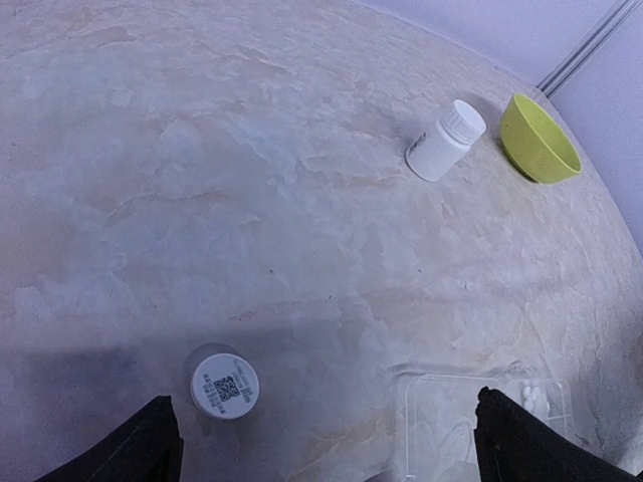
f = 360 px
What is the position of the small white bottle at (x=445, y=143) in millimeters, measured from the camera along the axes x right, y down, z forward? (82, -66, 221)
